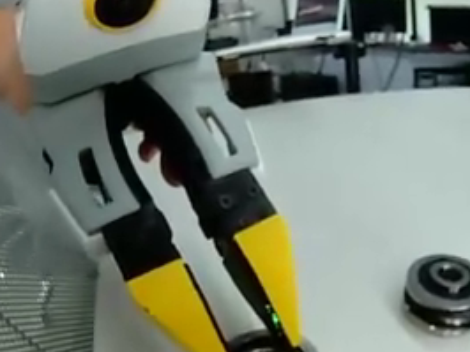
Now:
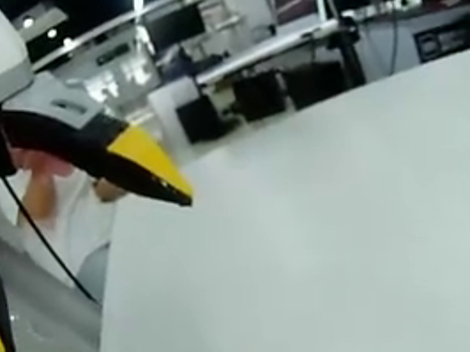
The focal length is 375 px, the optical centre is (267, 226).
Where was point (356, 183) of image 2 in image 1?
[341, 157]
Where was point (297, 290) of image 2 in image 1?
[284, 214]
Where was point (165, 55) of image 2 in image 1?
hidden
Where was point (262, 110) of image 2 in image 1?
[250, 101]
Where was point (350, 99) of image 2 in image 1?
[349, 102]
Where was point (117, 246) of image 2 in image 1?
hidden
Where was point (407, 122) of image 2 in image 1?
[391, 127]
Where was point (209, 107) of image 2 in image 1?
hidden
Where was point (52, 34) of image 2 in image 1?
out of view
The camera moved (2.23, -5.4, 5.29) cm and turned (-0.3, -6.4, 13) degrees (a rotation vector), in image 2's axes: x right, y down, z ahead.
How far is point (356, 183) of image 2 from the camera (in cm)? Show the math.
Same point in image 1: (341, 157)
Lens distortion: small
Corrected for the turn = (341, 157) rotated by (0.3, 6.4, -13) degrees = (367, 133)
Parallax in y = 133 - 183 = -50 px
Pixels from centre = 133 - 226 = -93 px
Depth = (focal length * move down - pixels from centre * move ahead) / parallax = (375 * (-5.4) - (-93) * 5.29) / (-50) = (-2025 - (-491.97)) / (-50) = -1533.03 / (-50) = 30.7 cm
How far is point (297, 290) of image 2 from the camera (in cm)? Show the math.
Same point in image 1: (284, 214)
Lens distortion: small
Corrected for the turn = (284, 214) rotated by (0.3, 6.4, -13) degrees = (323, 204)
Parallax in y = 204 - 290 = -86 px
Pixels from centre = 204 - 226 = -22 px
Depth = (focal length * move down - pixels from centre * move ahead) / parallax = (375 * (-5.4) - (-22) * 5.29) / (-86) = (-2025 - (-116.38)) / (-86) = -1908.62 / (-86) = 22.2 cm
